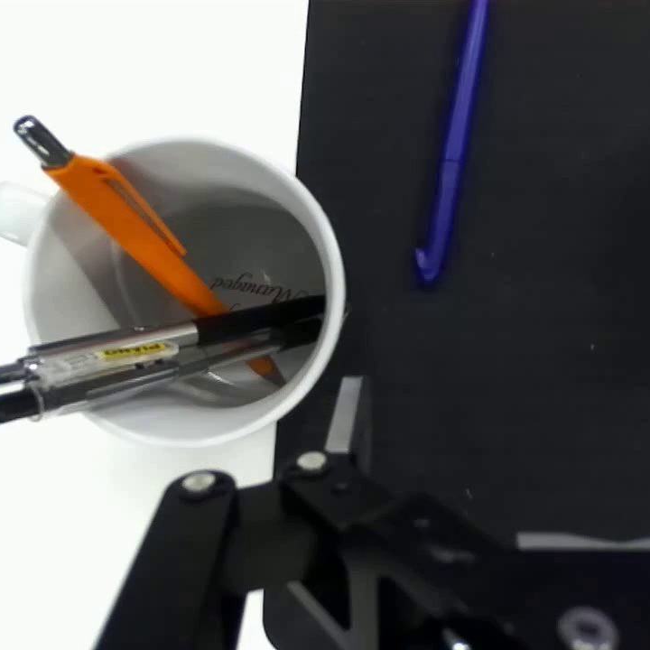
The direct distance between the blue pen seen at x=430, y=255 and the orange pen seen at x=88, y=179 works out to 14.3 centimeters.
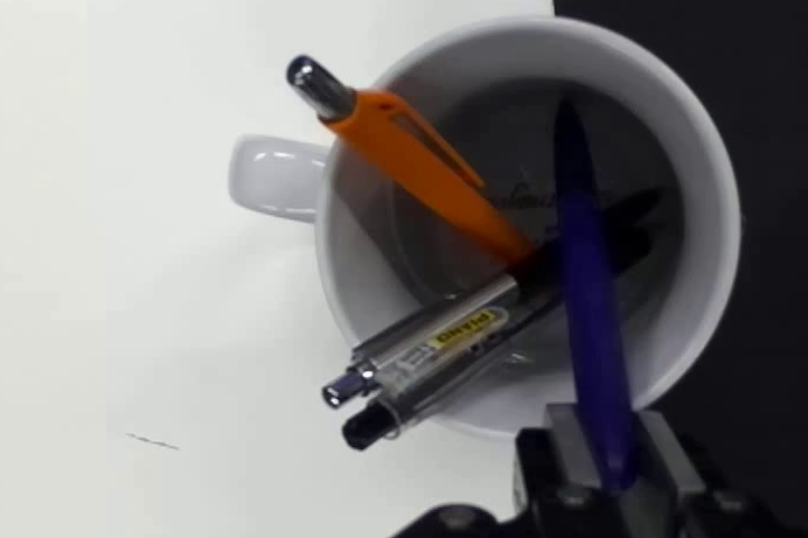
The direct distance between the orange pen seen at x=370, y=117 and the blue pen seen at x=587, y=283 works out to 6.2 centimeters.
